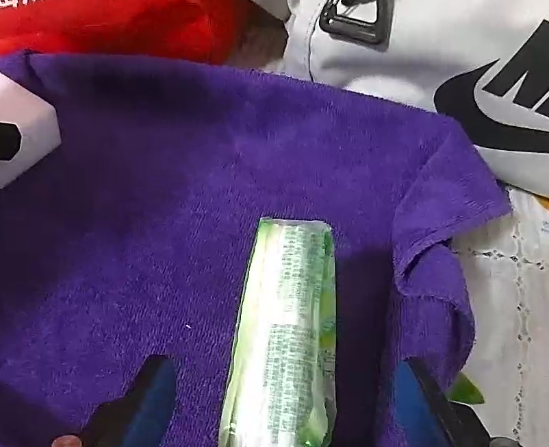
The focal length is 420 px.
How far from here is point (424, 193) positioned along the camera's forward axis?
0.171 m

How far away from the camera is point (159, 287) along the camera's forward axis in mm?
178

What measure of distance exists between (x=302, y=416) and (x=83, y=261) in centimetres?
13.6

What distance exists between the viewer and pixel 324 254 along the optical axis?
12.6 centimetres

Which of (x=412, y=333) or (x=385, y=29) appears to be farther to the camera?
(x=385, y=29)

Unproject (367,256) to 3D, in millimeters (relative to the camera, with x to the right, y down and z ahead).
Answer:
(40, 14, 181)

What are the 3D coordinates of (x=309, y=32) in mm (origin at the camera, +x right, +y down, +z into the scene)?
(17, -94, 192)

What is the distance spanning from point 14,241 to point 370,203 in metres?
0.184

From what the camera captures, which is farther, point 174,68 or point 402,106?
point 174,68

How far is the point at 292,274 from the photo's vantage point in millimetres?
119

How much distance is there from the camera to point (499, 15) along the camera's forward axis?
0.138 metres

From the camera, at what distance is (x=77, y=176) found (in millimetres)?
218

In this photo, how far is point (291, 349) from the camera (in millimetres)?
107

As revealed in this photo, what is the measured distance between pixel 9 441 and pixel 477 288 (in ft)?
0.710

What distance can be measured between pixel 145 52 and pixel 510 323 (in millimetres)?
254

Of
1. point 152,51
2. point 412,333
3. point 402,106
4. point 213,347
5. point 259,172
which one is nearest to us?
point 412,333

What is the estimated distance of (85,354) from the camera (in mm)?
161

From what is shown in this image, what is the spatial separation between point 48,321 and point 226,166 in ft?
0.381

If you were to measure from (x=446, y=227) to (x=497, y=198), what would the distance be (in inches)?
1.41

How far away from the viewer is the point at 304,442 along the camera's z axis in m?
0.094

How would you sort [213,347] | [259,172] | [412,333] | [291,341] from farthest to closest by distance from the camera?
[259,172], [213,347], [412,333], [291,341]

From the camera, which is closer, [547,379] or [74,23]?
[547,379]

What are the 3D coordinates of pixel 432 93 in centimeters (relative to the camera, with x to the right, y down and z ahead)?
(7.3, -6.2, 18.1)
